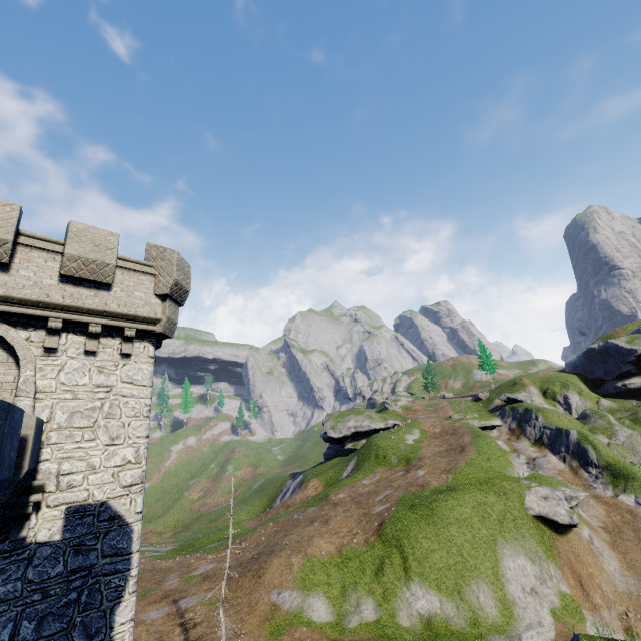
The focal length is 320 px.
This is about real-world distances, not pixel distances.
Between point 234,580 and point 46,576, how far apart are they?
19.1 m

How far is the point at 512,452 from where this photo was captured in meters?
39.4

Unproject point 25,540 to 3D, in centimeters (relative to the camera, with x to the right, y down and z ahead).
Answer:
(-755, 563, 820)

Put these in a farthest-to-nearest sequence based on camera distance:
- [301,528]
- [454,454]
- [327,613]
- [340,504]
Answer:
[454,454]
[340,504]
[301,528]
[327,613]

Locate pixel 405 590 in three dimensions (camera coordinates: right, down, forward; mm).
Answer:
(5500, 17541, 20828)

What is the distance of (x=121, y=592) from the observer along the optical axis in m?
9.17

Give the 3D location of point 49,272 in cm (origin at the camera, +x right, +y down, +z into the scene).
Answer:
(-824, -145, 974)

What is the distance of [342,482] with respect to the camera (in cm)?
3638

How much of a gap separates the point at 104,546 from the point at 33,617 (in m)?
1.78

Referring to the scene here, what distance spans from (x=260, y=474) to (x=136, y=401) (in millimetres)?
74764

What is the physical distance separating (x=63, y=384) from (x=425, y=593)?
78.3ft

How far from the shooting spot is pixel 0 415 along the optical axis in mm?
5109

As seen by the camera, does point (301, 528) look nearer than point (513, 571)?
No

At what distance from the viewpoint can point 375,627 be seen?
19.1 metres

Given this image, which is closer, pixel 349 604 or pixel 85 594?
pixel 85 594

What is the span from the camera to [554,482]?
26.0m

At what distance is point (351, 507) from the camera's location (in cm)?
2953

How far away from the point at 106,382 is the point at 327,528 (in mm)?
23699

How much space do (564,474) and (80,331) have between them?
42.8 metres

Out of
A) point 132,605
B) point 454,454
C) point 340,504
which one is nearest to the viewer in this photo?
point 132,605

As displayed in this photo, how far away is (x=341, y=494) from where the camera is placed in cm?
3291

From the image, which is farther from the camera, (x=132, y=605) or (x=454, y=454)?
(x=454, y=454)

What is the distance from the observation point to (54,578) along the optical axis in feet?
27.4
